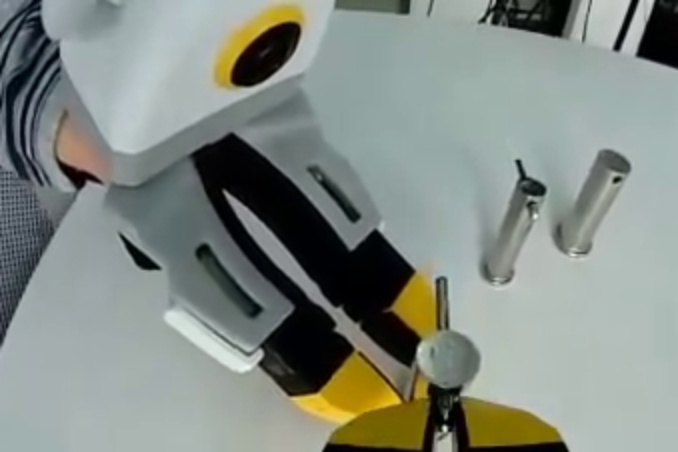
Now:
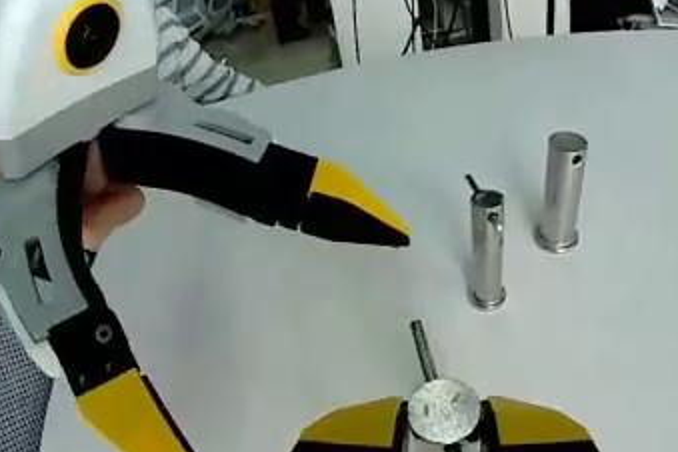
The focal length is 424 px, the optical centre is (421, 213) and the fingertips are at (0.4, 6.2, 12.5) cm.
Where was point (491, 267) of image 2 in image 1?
[510, 248]
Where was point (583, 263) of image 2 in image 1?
[589, 272]
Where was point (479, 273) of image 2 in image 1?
[498, 249]
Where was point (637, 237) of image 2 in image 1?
[644, 267]
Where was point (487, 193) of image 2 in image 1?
[532, 181]
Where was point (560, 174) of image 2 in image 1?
[597, 187]
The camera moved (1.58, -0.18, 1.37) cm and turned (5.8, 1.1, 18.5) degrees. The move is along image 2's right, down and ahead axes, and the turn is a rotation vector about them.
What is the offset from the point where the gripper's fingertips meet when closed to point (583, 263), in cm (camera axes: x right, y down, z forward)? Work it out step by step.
In image 1: (589, 272)
Lens distortion: too large to triangulate
Depth ~ 21.8 cm
Right of the camera ~ 8.8 cm
Down from the camera ~ 2.7 cm
From the fingertips = (right, down, depth) - fingertips = (8.8, 2.7, 21.8) - (0.4, 6.2, 12.5) = (8.4, -3.5, 9.3) cm
Between the fingers? no
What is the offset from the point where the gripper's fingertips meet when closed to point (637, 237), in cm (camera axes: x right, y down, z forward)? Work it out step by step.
In image 1: (644, 267)
Lens distortion: too large to triangulate
Depth ~ 22.8 cm
Right of the camera ~ 12.7 cm
Down from the camera ~ 1.4 cm
From the fingertips = (right, down, depth) - fingertips = (12.7, 1.4, 22.8) - (0.4, 6.2, 12.5) = (12.3, -4.8, 10.3) cm
Between the fingers? no
